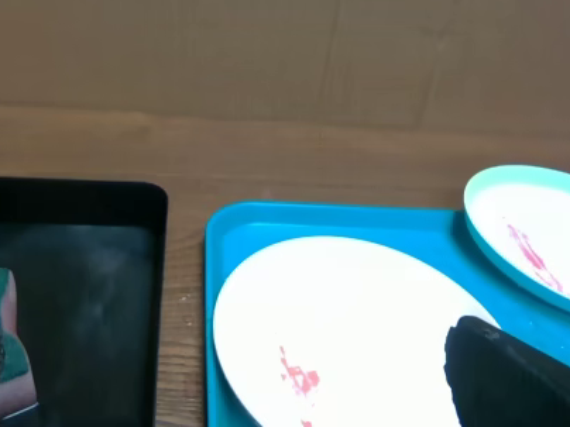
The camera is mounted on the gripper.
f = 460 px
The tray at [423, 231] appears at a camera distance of 41.8 cm.
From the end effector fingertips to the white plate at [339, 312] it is 24.6 cm.
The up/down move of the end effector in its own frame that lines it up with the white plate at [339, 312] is 15.5 cm down.
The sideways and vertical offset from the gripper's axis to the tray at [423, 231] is 18.0 cm right and 15.9 cm down.
